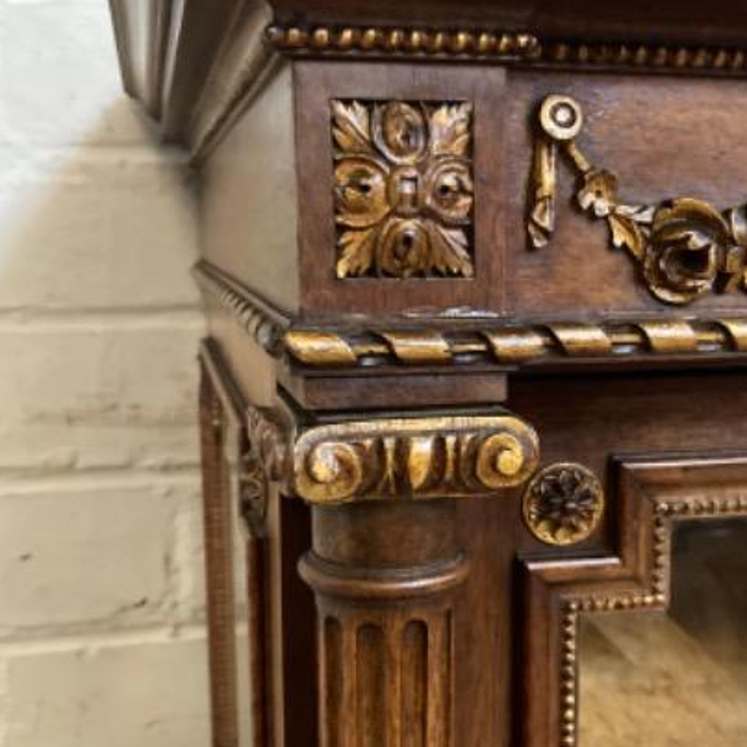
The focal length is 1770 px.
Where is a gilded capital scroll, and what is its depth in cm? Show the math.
Position in the image: (392, 455)
Endpoints: (251, 447), (536, 455)
Size in pixels = √((536 − 251)² + (455 − 447)²) = 285 px
Real size ≈ 11.0 cm
Depth = focal length × real size / size in pixels = 1770 × 11.0 / 285 = 68.3 cm
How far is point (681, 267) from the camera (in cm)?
73.5
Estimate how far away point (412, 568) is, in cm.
71.0
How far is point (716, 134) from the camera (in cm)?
73.3
